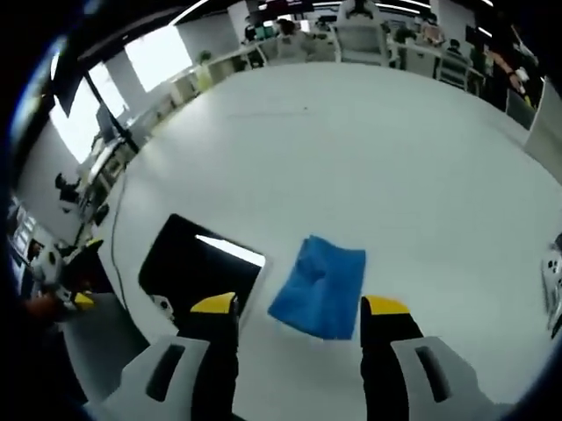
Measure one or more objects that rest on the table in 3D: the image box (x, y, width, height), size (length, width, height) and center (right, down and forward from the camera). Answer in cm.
1. blue cloth: [269, 236, 97, 103]; [10.4, 9.0, 2.2]; [4.5, 8.5, 18.3] cm

